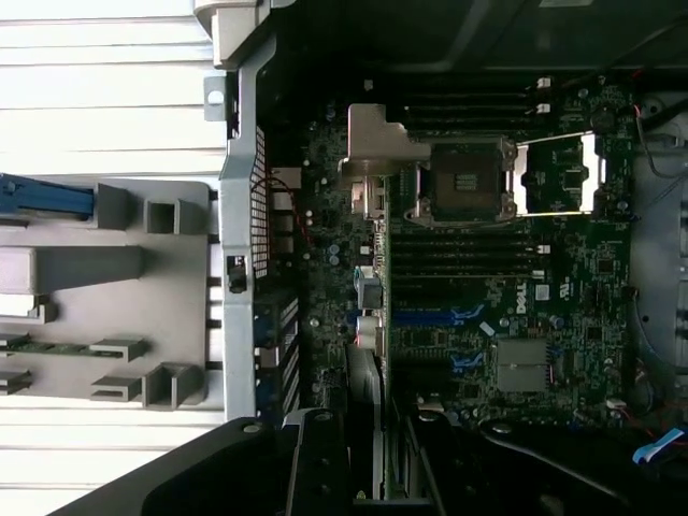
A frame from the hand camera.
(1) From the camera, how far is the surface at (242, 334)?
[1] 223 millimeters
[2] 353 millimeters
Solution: [1]
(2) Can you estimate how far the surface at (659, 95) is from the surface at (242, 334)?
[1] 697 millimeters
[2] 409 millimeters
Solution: [2]
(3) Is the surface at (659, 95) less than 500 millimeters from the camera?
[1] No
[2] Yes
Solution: [2]
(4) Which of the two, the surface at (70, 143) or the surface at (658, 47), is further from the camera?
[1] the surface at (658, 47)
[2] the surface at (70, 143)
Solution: [2]
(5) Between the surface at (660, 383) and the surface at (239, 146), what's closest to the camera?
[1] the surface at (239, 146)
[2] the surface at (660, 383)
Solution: [1]
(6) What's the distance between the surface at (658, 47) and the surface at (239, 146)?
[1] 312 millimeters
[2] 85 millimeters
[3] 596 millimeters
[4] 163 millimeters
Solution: [1]
